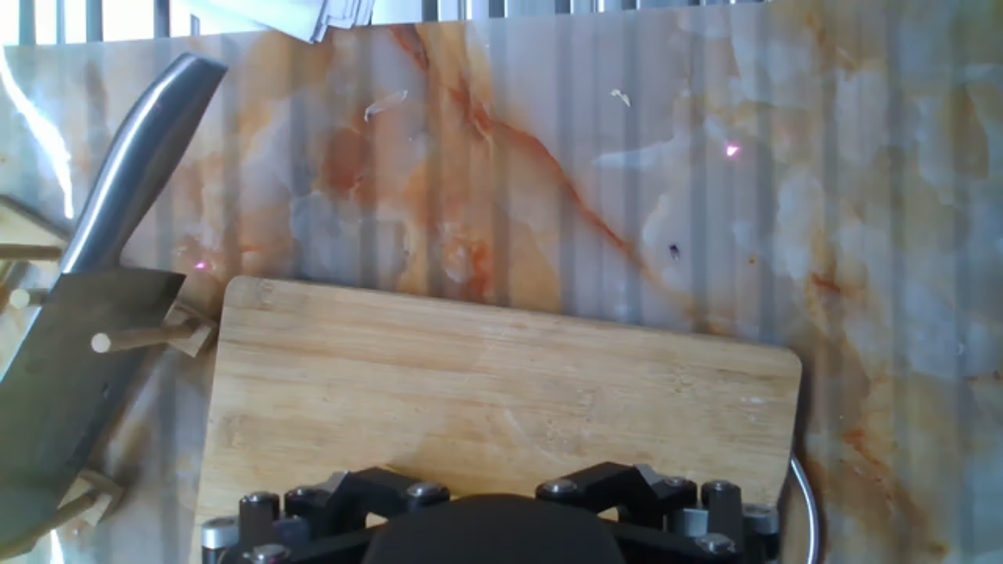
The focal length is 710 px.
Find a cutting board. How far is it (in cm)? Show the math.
Pixel: (481, 398)
Opposite edges: (211, 398), (786, 459)
Size in pixels = √((786 − 211)² + (459 − 398)²) = 578 px
True size ≈ 33.2 cm
Depth = focal length × true size ÷ size in pixels = 710 × 33.2 ÷ 578 = 40.8 cm
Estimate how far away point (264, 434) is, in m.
0.41
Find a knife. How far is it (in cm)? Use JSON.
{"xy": [65, 384], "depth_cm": 36.2}
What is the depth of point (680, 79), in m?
0.43
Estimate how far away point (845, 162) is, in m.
0.43
